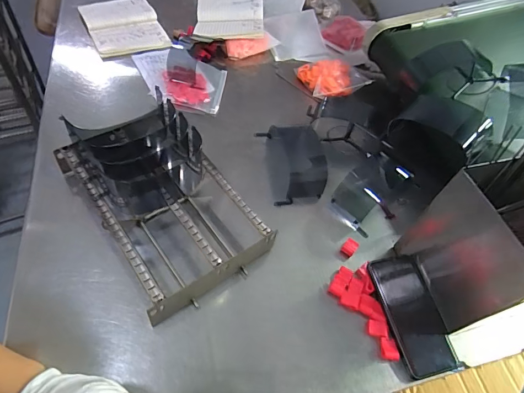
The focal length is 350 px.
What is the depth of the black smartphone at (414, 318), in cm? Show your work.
Edges: (386, 256), (437, 375)
Real size parallel to the image plane ≈ 18.5 cm
Size in pixels = √((437 - 386)² + (375 - 256)²) = 129 px
Distance from the camera = focal length · real size / size in pixels = 350 · 18.5 / 129 = 50.2 cm
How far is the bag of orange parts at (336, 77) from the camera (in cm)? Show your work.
Edges: (296, 72), (368, 82)
Real size parallel to the image plane ≈ 17.1 cm
Size in pixels = √((368 - 296)² + (82 - 72)²) = 73 px
Distance from the camera = focal length · real size / size in pixels = 350 · 17.1 / 73 = 82.0 cm
